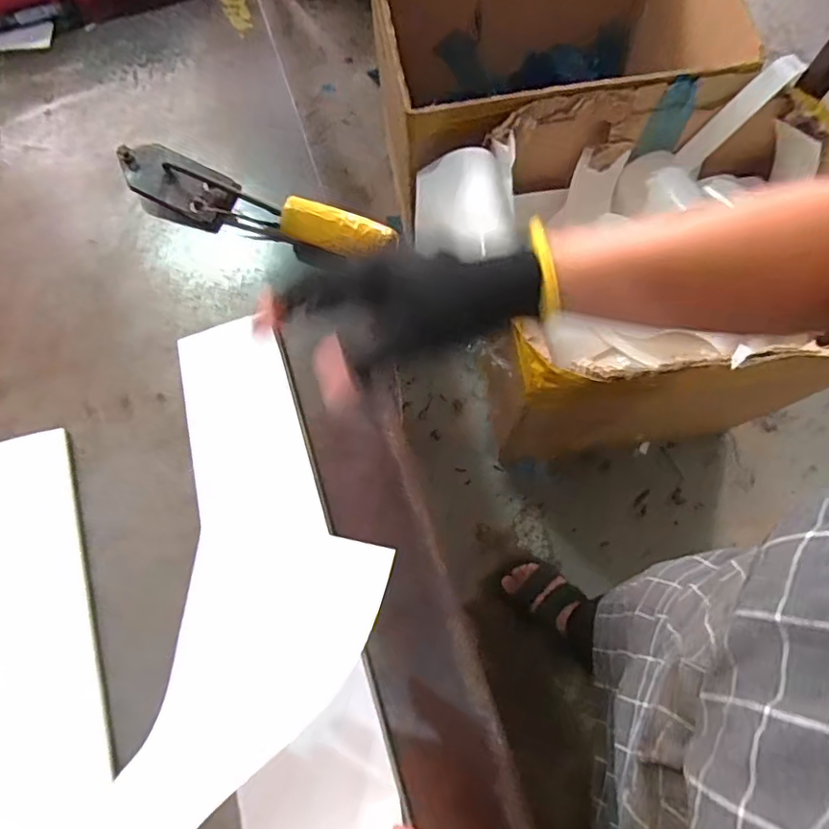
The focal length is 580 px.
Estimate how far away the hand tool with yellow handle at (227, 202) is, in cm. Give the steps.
Endpoints: (118, 145), (392, 243)
Physical size: about 26.6 cm
Size in the image = sqrt((392 - 118)^2 + (243 - 145)^2) = 291 px
Depth = focal length * physical size / size in the image = 580 * 26.6 / 291 = 53.0 cm
